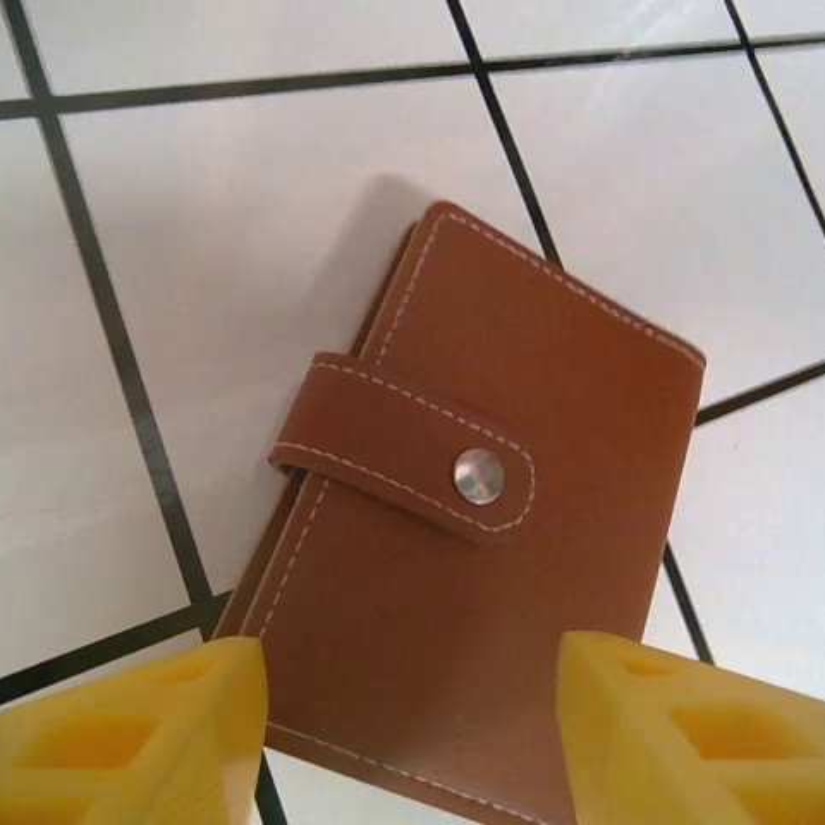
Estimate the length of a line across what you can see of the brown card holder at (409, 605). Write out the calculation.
Actual span ≈ 10.2 cm
Opposite edges: (370, 783), (556, 267)
Span in the image = √((556 - 370)² + (783 - 267)²) = 548 px
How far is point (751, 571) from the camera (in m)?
0.17
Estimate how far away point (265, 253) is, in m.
0.14
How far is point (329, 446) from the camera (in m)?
0.11
